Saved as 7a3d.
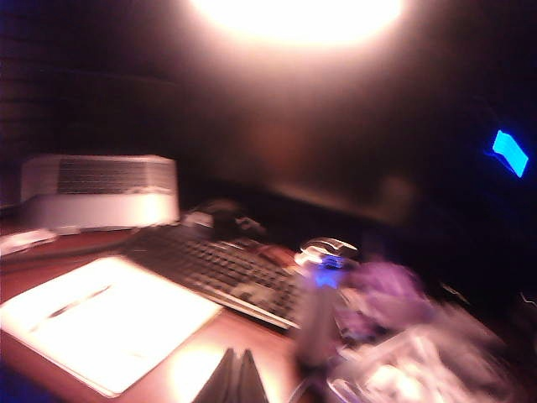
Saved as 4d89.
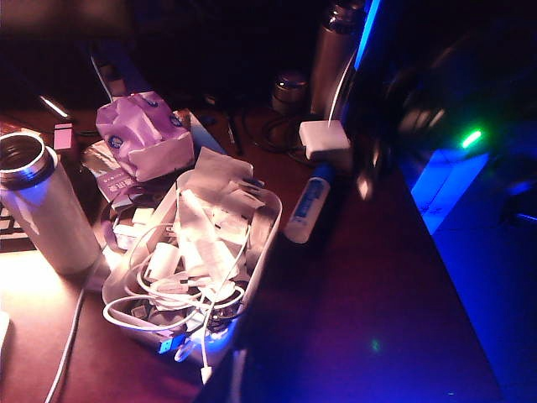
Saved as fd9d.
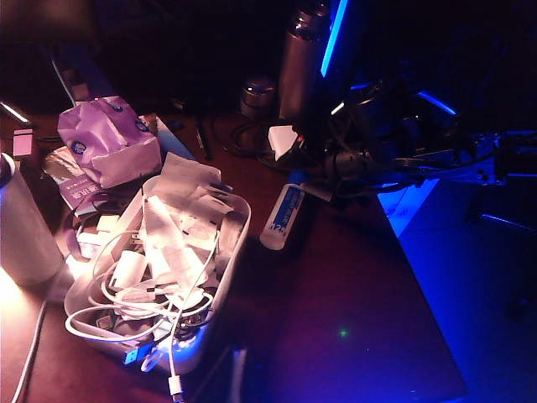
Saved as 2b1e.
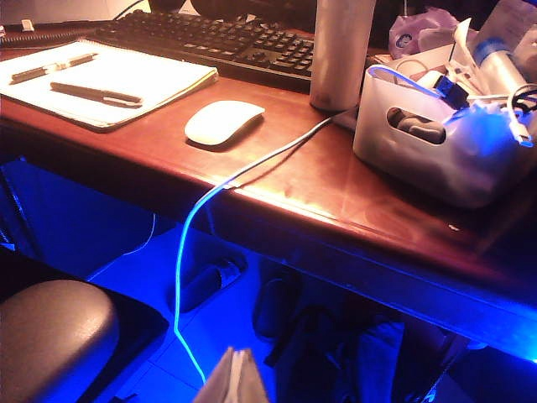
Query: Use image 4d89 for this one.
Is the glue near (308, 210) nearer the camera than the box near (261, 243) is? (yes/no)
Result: No.
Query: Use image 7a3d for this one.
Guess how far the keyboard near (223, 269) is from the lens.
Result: Approximately 0.792 metres.
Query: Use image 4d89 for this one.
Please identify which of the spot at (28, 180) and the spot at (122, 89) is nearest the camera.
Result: The spot at (28, 180).
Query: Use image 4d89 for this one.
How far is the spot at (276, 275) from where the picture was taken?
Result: Approximately 0.540 metres.
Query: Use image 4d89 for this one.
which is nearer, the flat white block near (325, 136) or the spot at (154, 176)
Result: The spot at (154, 176).
